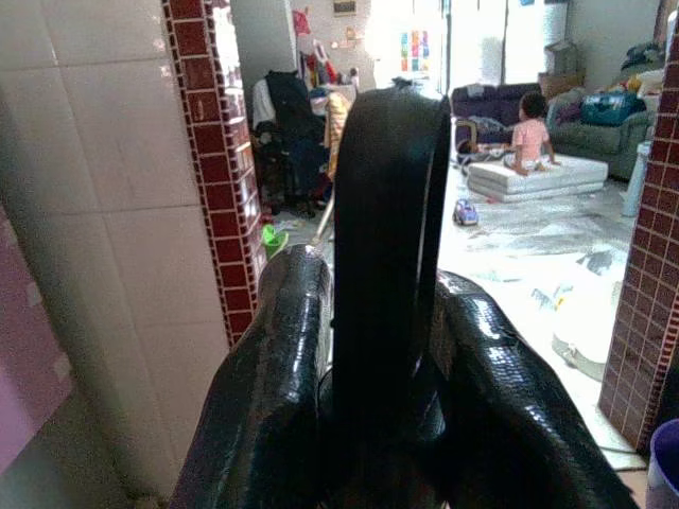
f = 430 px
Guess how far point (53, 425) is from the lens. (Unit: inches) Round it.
29 in
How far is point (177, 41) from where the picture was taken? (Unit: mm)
682 mm
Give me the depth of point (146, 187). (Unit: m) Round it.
0.77 m
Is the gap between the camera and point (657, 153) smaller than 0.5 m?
No
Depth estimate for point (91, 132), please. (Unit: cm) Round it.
74 cm
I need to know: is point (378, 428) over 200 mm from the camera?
No
